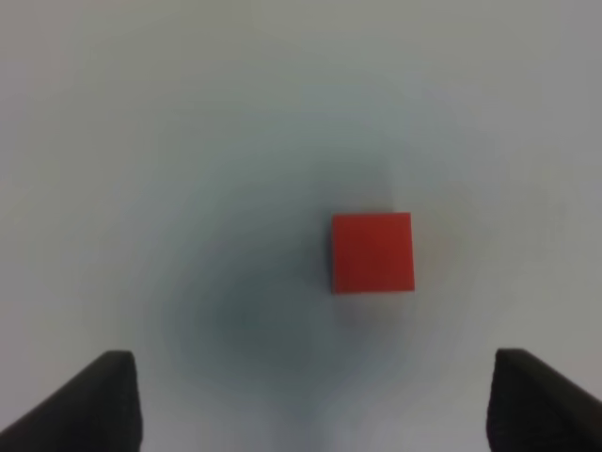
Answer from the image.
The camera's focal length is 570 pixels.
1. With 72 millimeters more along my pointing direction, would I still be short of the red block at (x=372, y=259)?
yes
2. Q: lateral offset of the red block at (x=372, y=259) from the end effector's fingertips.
3.2 centimeters to the right
